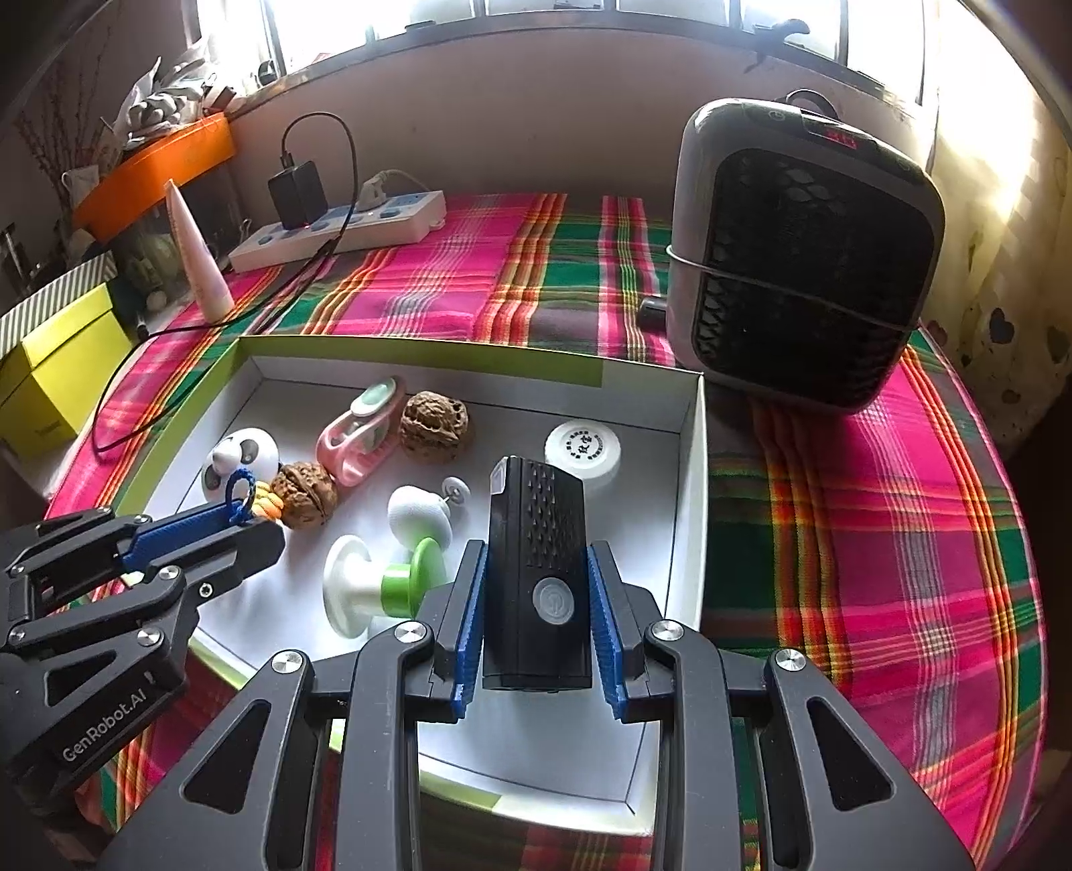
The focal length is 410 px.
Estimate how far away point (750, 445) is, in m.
0.16
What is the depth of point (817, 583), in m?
0.12
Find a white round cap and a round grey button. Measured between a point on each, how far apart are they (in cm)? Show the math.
White round cap: at (581, 449), depth ≈ 14.2 cm
Round grey button: at (554, 601), depth ≈ 9.9 cm
Offset in the image plane ≈ 4.0 cm
Depth offset = 14.2 - 9.9 = 4.3 cm
Total distance = √(offset in the image plane² + depth offset²) = √(4.0² + 4.3²) = 5.9 cm
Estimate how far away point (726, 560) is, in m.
0.13
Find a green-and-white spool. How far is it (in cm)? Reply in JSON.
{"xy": [382, 590], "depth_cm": 10.9}
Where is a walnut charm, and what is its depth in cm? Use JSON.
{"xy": [305, 493], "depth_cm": 13.6}
